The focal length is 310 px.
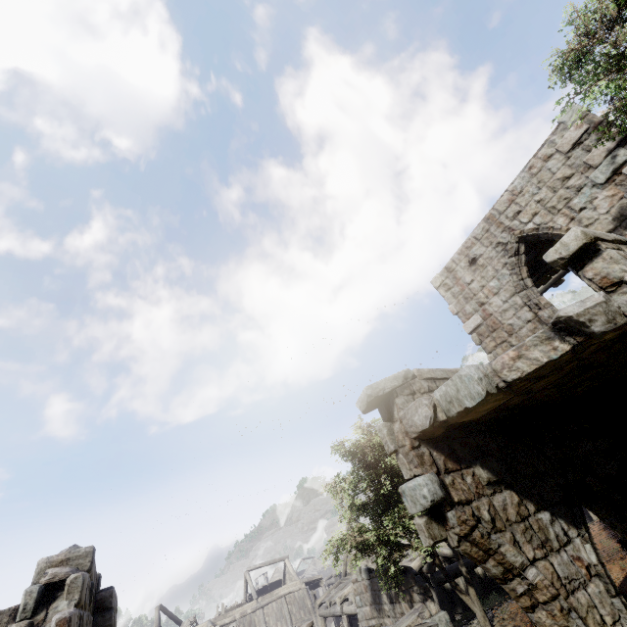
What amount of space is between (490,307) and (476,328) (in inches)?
32.2

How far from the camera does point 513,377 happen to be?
4016mm

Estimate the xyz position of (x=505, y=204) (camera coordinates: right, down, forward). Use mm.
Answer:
(5670, -3234, 9281)

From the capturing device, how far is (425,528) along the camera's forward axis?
163 inches

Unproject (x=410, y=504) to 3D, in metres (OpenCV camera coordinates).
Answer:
(1.35, 2.64, 4.34)

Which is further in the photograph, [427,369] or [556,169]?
[556,169]

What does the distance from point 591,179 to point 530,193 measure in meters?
1.37

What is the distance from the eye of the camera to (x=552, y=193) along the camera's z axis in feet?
26.9

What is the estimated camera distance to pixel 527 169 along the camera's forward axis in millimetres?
8734

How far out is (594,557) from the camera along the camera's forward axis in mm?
4367

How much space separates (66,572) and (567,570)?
23.9ft

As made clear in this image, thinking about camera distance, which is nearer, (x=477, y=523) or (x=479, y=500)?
(x=477, y=523)

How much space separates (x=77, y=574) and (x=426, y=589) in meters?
11.2

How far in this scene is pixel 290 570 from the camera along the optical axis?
117ft

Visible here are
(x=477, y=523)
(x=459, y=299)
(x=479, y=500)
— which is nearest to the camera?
(x=477, y=523)

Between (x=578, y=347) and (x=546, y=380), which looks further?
(x=546, y=380)

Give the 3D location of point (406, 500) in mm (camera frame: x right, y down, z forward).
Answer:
(1305, 2630, 4418)

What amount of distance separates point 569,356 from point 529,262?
8632 mm

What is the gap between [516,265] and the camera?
352 inches

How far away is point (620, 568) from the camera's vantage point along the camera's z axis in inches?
376

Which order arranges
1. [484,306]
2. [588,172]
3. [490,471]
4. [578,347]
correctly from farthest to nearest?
[484,306], [588,172], [490,471], [578,347]

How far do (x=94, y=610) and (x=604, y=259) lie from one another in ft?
35.7

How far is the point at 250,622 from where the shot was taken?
98.8 ft
